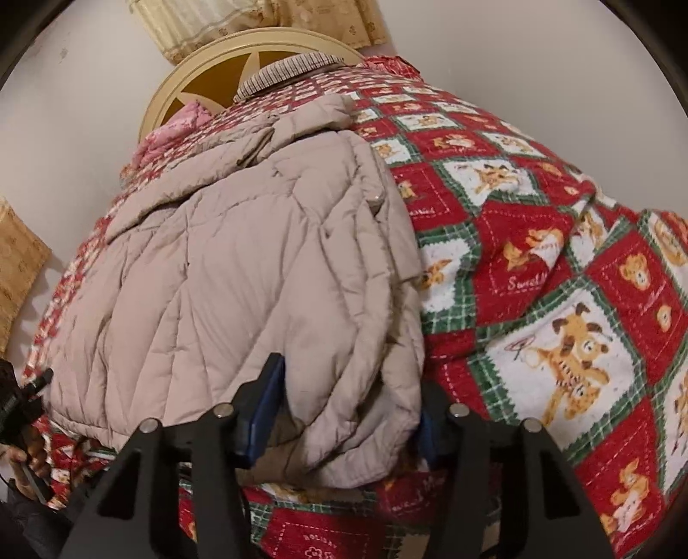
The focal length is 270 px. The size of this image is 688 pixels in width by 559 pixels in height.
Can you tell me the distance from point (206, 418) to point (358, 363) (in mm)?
56

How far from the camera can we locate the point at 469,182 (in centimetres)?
18.5

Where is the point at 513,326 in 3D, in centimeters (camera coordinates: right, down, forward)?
(9.3, 1.7, 11.6)

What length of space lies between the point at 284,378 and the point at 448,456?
69 millimetres

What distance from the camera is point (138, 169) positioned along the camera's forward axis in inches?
47.49

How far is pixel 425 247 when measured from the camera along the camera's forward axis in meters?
0.158

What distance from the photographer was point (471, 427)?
0.064m

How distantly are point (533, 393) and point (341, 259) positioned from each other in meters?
0.115

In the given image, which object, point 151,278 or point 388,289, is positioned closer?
point 388,289

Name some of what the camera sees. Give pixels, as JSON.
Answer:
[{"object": "round cream headboard", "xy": [189, 78]}, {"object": "bedspread", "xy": [559, 301]}]

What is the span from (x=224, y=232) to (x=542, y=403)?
211 millimetres

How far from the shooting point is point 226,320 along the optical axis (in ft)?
0.428

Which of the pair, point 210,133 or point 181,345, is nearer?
point 181,345

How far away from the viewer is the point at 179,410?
115mm

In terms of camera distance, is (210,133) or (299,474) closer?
(299,474)

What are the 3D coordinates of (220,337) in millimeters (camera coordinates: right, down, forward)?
(-61, 23, 128)

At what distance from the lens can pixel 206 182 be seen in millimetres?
291

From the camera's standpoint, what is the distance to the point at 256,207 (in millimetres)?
173
